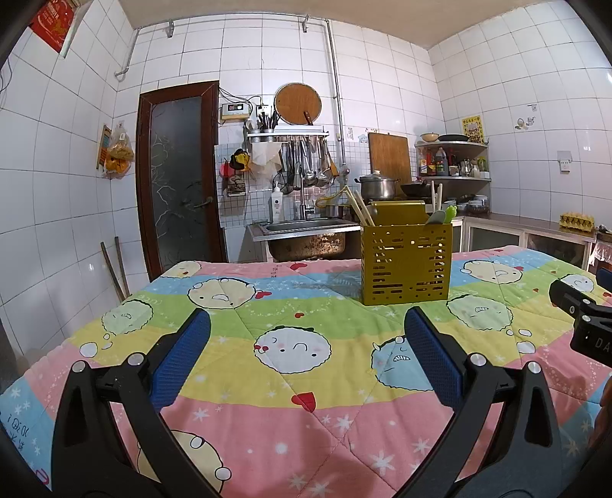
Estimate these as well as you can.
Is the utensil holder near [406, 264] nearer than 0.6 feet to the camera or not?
no

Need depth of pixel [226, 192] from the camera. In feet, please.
about 5 feet

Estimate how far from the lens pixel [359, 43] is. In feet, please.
about 5 feet

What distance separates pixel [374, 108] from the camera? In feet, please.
about 6 feet

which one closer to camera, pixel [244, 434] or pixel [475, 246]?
pixel [244, 434]

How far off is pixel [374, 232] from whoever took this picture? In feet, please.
about 1 foot

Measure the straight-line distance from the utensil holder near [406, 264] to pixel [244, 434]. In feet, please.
about 1 foot

